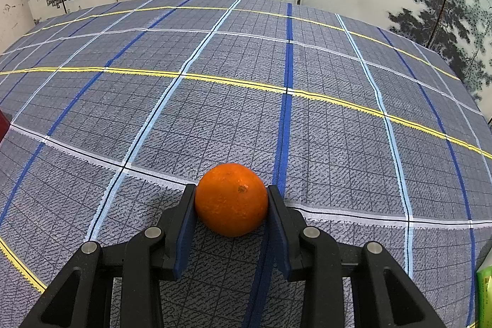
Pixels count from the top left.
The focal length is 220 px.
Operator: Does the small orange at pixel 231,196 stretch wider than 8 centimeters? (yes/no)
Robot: no
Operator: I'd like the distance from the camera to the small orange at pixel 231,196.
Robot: Looks like 9.8 centimeters.
